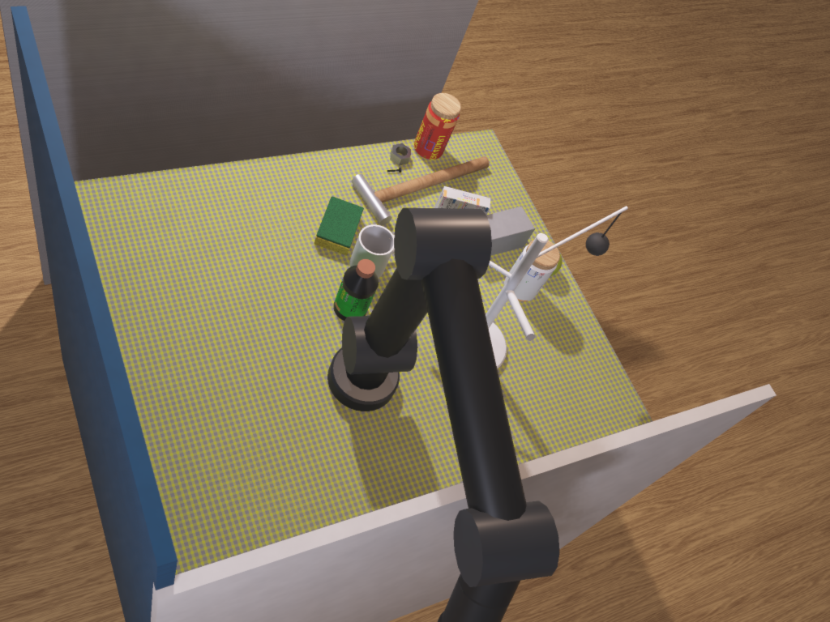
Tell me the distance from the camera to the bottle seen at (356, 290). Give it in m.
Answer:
Around 1.44 metres.
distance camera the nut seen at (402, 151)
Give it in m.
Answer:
Around 1.76 metres.
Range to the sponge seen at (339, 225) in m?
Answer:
Around 1.58 metres.
